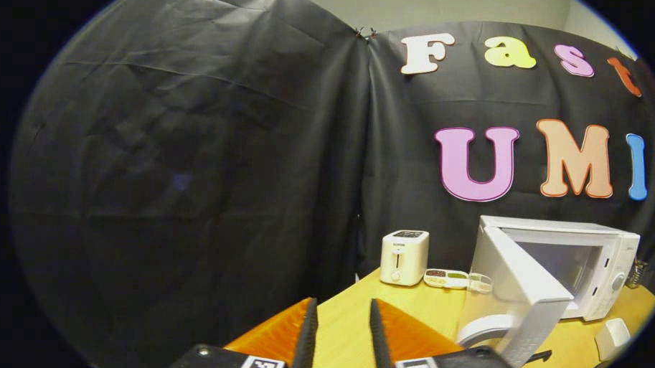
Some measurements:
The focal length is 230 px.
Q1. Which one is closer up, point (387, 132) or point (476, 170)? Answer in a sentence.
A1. Of point (387, 132) and point (476, 170), the one in front from the camera's view is point (476, 170).

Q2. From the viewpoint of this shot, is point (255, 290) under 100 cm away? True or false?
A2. True

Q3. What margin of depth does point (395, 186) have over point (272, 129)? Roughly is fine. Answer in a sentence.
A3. The extra depth of point (395, 186) over point (272, 129) is 27 cm.

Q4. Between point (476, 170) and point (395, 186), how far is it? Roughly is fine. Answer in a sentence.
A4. Taking depth into account, point (395, 186) and point (476, 170) are 32 cm apart.

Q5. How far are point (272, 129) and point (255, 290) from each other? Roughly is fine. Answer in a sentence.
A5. The actual distance between point (272, 129) and point (255, 290) is close to 49 cm.

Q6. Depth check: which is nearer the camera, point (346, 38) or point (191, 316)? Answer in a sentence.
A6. Between point (191, 316) and point (346, 38), the nearer to the camera turns out to be point (191, 316).

